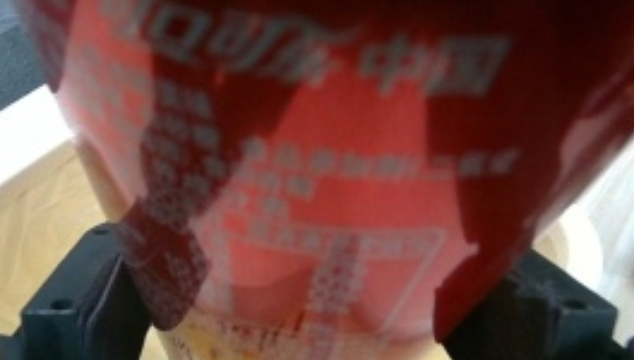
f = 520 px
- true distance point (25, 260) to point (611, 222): 36 centimetres.
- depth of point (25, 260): 16 centimetres.
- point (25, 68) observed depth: 134 centimetres.
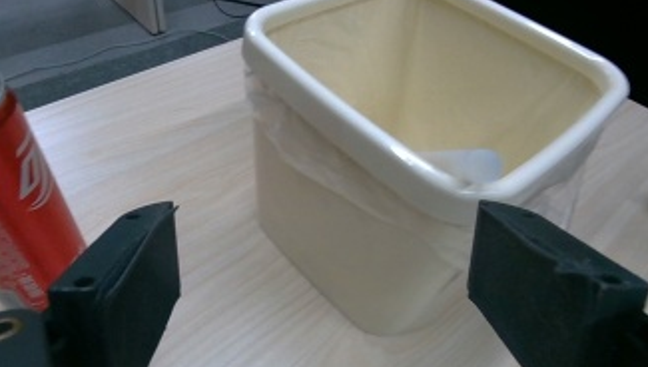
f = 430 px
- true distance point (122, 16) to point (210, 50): 151 centimetres.
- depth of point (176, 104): 40 centimetres.
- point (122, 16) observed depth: 171 centimetres.
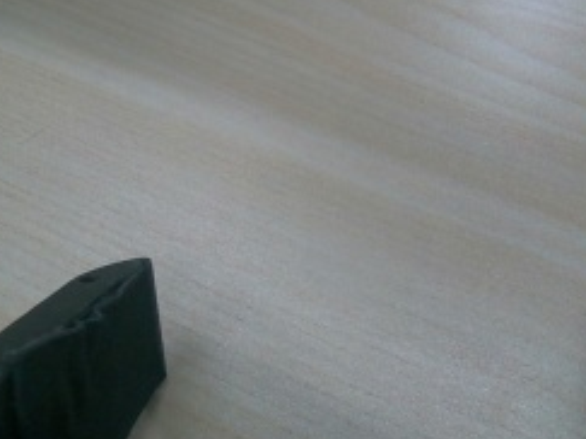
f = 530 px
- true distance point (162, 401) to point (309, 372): 3 centimetres.
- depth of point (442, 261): 12 centimetres.
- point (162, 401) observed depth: 9 centimetres.
